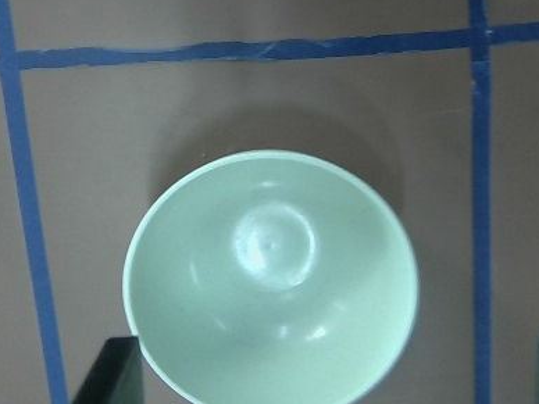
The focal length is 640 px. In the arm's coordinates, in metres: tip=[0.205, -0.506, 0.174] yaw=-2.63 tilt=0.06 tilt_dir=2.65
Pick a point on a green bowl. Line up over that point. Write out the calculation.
Green bowl: pixel (270, 271)
Where the gripper would land: (302, 184)
Error right in the image ~ -0.016 m
Error up in the image ~ -0.052 m
Image right, in the arm's axes = (cos(yaw), sin(yaw)) = (cos(-2.63), sin(-2.63)) = (-0.872, -0.490)
Image up, in the arm's axes = (-sin(yaw), cos(yaw)) = (0.490, -0.872)
Move = error right * image right + error up * image up = -0.016 * (-0.872, -0.490) + (-0.052) * (0.490, -0.872) = (-0.012, 0.053) m
New position = tip + move = (0.205, -0.506) + (-0.012, 0.053) = (0.193, -0.453) m
Distance to move = sqrt((-0.012)**2 + 0.053**2) = 0.054 m
Lined up already (within 0.02 m)? 0.054 >= 0.02, so no
